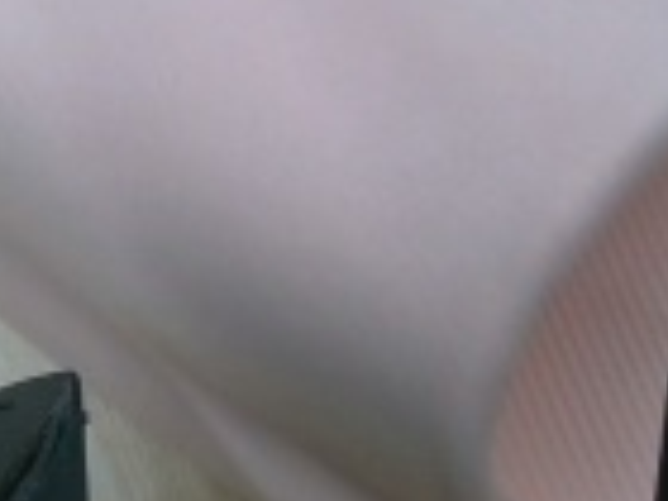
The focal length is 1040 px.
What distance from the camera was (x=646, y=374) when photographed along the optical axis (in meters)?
0.159

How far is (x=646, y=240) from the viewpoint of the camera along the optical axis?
16.5cm

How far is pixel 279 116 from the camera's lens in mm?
115

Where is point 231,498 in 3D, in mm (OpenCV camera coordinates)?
(-15, 37, 151)

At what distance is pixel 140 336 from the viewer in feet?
0.420

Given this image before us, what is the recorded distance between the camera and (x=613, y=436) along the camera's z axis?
0.507 feet

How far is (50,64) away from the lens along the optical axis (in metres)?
0.126

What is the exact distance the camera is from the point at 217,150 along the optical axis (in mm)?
116

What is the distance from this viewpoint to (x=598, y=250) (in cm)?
16.4

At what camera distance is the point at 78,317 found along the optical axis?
5.14 inches
